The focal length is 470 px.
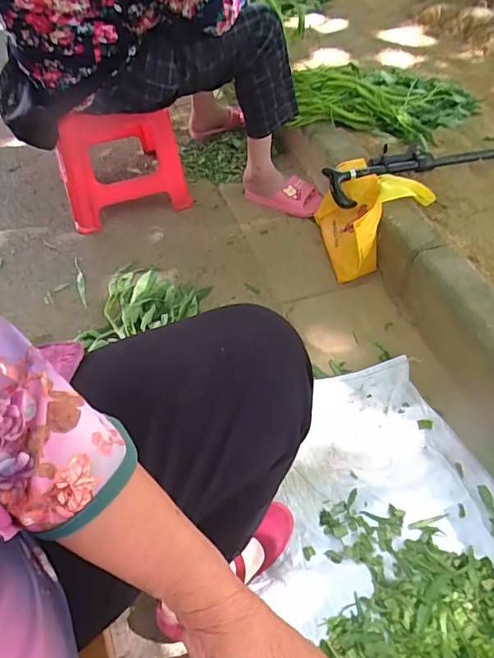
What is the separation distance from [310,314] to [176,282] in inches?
12.40

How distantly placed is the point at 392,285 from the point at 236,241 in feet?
1.283

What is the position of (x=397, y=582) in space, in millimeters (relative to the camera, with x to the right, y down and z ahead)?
(214, 360, 670)

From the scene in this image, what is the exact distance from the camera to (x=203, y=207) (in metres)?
1.243

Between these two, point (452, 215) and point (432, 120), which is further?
point (432, 120)

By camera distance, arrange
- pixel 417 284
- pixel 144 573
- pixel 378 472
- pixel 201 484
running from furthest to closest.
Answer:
1. pixel 417 284
2. pixel 378 472
3. pixel 201 484
4. pixel 144 573

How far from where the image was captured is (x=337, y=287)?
104.2 cm

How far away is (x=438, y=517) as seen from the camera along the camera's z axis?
0.717 meters

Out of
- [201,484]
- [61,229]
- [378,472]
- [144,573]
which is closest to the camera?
[144,573]

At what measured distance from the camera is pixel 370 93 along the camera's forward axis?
1.223 meters

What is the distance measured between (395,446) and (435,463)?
65 mm

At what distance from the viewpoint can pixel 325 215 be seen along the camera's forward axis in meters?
1.141

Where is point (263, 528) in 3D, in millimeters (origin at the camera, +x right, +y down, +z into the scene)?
(24, 287, 678)

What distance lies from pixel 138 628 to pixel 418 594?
392 millimetres

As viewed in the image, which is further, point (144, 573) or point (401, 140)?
point (401, 140)

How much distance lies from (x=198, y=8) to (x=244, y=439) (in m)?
0.785

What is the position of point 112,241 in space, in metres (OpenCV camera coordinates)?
(-0.339, -0.219, 1.185)

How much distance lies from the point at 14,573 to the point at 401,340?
831mm

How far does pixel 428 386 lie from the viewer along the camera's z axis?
0.899 m

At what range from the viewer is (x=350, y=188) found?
105.4 cm

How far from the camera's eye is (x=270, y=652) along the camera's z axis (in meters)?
0.257

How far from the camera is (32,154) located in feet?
4.586

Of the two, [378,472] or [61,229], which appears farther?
[61,229]
